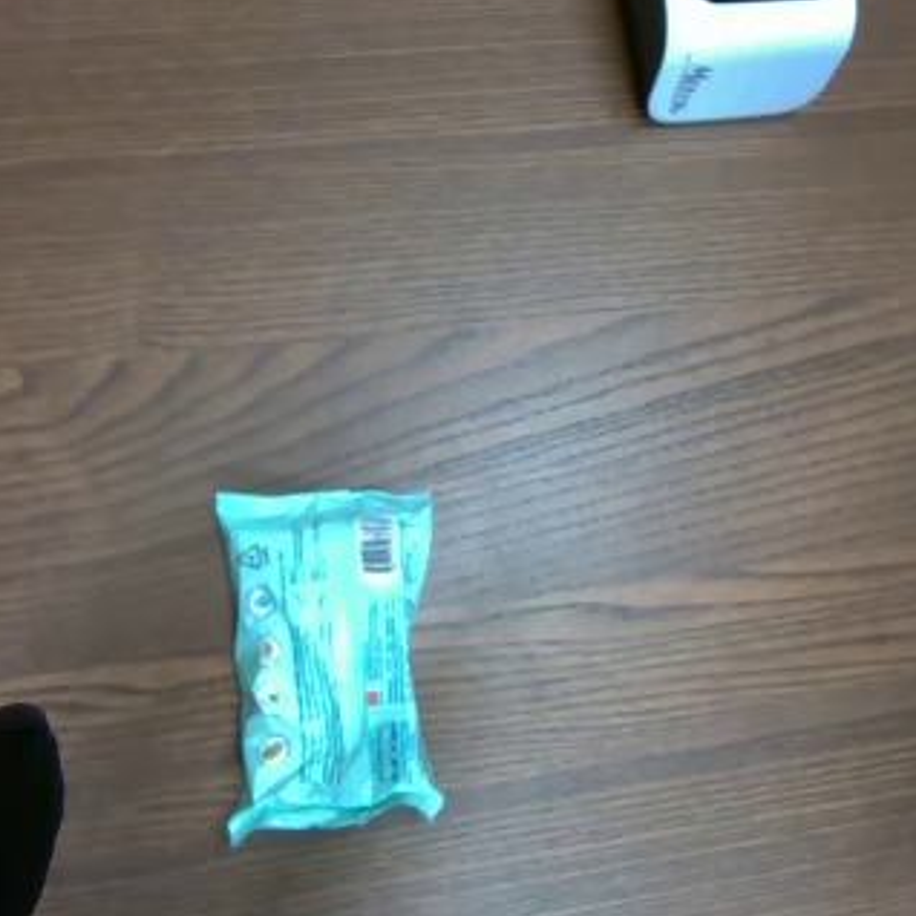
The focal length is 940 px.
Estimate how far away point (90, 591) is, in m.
0.366
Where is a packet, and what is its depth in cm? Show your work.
Location: (329, 551)
Endpoints: (323, 493), (335, 824)
Size in pixels = √((335 − 323)² + (824 − 493)²) = 331 px
Physical size ≈ 12.7 cm
Distance from the camera = focal length × physical size / size in pixels = 940 × 12.7 / 331 = 36.1 cm
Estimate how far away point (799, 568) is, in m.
0.419
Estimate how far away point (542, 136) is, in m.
0.437
